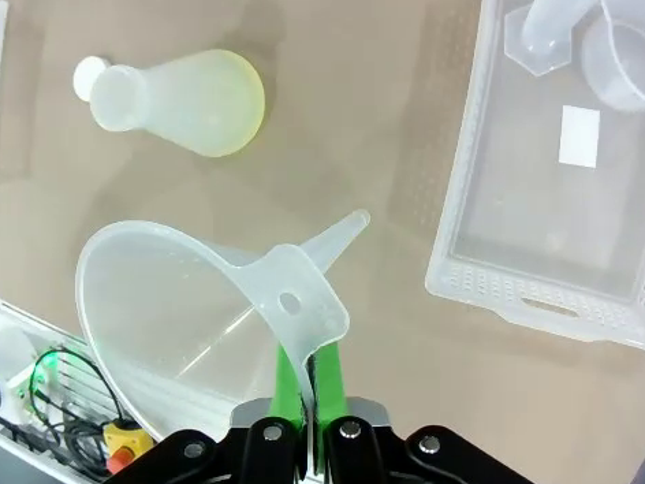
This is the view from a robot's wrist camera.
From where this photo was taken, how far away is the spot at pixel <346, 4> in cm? 42.5
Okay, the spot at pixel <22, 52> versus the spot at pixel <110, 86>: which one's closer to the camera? spot at pixel <110, 86>
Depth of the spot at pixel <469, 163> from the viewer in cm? 42.5
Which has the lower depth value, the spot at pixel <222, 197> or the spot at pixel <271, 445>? spot at pixel <271, 445>
